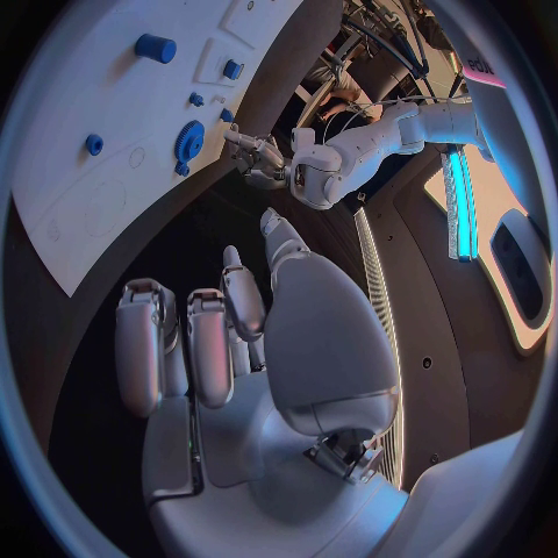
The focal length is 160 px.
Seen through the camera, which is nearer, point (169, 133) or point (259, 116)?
point (169, 133)

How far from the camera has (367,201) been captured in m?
2.48

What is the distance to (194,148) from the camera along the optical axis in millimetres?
207

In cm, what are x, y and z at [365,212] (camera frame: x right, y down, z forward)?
(161.0, -95.0, 241.3)

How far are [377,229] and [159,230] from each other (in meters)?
2.49

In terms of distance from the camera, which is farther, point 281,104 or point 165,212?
point 281,104

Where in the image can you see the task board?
[106, 222]

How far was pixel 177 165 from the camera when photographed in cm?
21.6

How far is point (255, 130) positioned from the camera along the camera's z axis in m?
0.46

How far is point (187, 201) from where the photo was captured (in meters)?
0.36

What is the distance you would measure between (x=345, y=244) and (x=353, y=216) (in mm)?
1367

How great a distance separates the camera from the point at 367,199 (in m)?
2.47

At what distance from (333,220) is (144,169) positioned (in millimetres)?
1857

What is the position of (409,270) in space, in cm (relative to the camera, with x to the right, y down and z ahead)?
(142.0, -7.3, 128.7)

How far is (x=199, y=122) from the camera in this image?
0.614ft

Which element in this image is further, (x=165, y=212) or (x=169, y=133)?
(x=165, y=212)

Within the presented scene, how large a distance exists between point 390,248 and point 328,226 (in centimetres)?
90.5

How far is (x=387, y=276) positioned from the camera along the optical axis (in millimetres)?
1527
